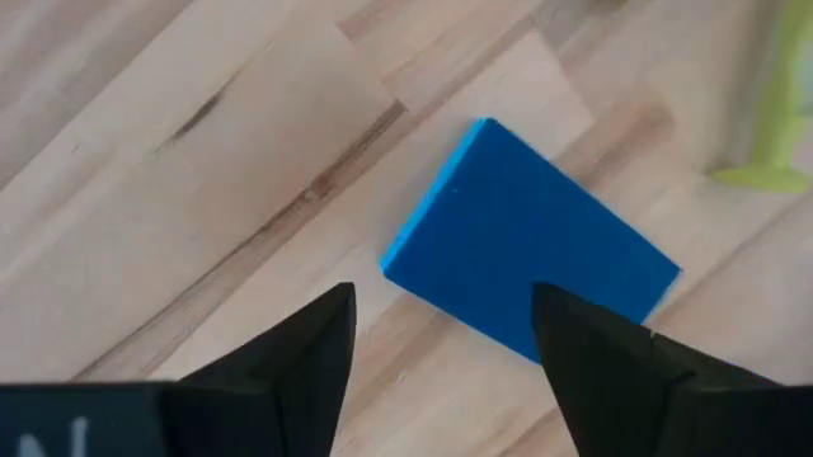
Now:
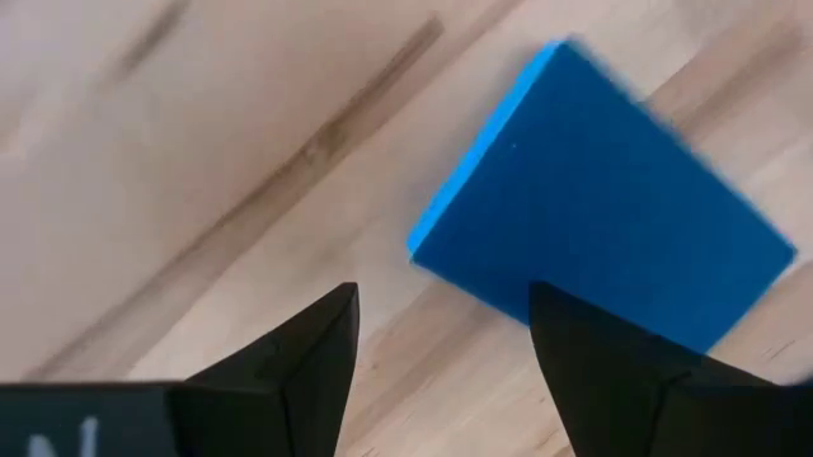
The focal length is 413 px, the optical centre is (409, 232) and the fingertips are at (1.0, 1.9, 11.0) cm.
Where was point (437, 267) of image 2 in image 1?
[405, 281]
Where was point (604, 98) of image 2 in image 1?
[522, 157]
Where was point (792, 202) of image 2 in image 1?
[674, 234]
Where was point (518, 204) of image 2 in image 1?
[461, 234]
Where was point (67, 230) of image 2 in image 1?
[121, 255]
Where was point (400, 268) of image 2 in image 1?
[375, 283]
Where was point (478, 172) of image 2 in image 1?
[434, 207]
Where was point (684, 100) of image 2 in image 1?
[584, 158]
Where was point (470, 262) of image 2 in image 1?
[427, 277]
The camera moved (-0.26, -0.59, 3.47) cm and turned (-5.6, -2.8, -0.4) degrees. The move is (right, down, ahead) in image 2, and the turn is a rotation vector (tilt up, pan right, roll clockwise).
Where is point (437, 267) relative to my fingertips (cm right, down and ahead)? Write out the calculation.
In image 1: (405, 281)
Lens distortion: small
Corrected for the turn = (405, 281) rotated by (5.6, 2.8, 0.4) degrees = (425, 240)
Shift in y = 240 - 267 = -27 px
Pixels from centre = 240 - 232 = 8 px
Depth = (focal length · move down - pixels from centre · move ahead) / shift = (413 · (-0.59) - 8 · 3.47) / (-27) = (-243.67 - 27.76) / (-27) = -271.43 / (-27) = 10.1 cm
Right of the camera = (x - centre x) · depth / focal length = (437 - 409) · 10.1 / 413 = 0.7 cm
Down from the camera = (y - centre y) · depth / focal length = (267 - 232) · 10.1 / 413 = 0.9 cm
Offset = (right, down, depth) - fingertips = (0.7, 0.9, 10.1) - (1.0, 1.9, 11.0) = (-0.3, -1.0, -0.9) cm
Is that point where the fingertips would close? maybe
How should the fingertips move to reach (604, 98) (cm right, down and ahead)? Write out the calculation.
In image 1: (522, 157)
Lens distortion: small
Corrected for the turn = (522, 157) rotated by (5.6, 2.8, 0.4) degrees = (548, 114)
Shift in x = 548 - 604 = -56 px
Pixels from centre = 548 - 409 = 139 px
Depth = (focal length · move right - pixels from centre · move ahead) / shift = (413 · (-0.26) - 139 · 3.47) / (-56) = (-107.38 - 482.33) / (-56) = -589.71 / (-56) = 10.5 cm
Right of the camera = (x - centre x) · depth / focal length = (604 - 409) · 10.5 / 413 = 5.0 cm
Down from the camera = (y - centre y) · depth / focal length = (98 - 232) · 10.5 / 413 = -3.4 cm
Offset = (right, down, depth) - fingertips = (5.0, -3.4, 10.5) - (1.0, 1.9, 11.0) = (4.0, -5.3, -0.5) cm
Is that point where the fingertips would close? no
